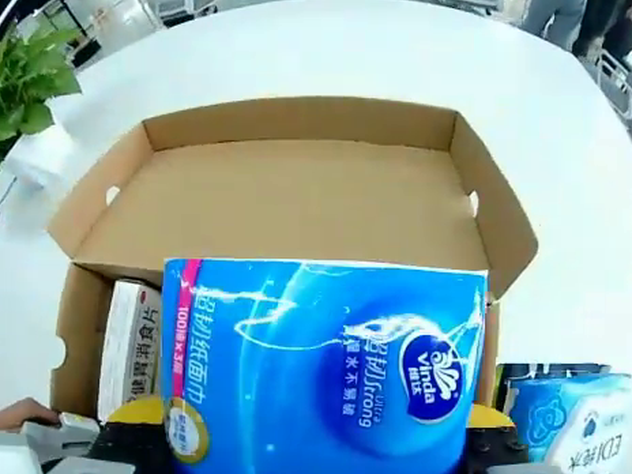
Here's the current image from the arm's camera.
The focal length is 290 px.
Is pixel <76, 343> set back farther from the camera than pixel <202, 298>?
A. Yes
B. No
A
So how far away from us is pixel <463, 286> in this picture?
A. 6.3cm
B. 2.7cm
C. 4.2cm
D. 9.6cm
A
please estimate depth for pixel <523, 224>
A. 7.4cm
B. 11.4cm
B
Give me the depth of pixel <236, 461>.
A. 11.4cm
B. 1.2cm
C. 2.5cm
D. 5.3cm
D
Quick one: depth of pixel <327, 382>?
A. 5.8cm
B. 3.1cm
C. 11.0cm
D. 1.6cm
A
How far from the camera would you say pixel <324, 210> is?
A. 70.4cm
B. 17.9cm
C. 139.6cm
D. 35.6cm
B
